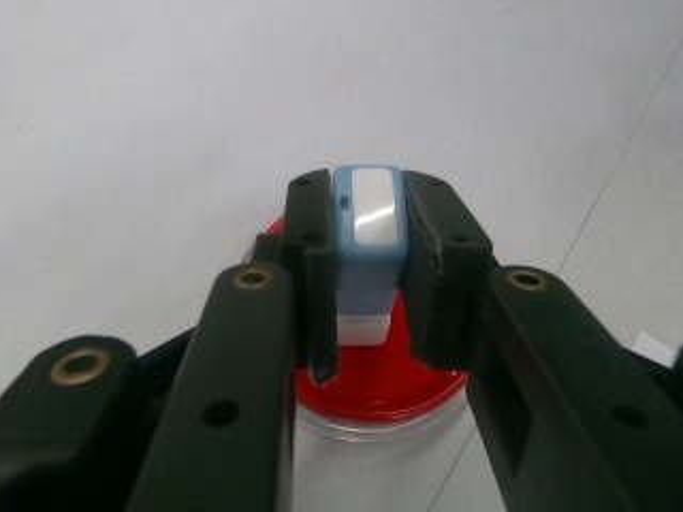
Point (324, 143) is 0.0 cm above the work surface.
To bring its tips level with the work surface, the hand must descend 4.9 cm.
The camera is 14.0 cm above the work surface.
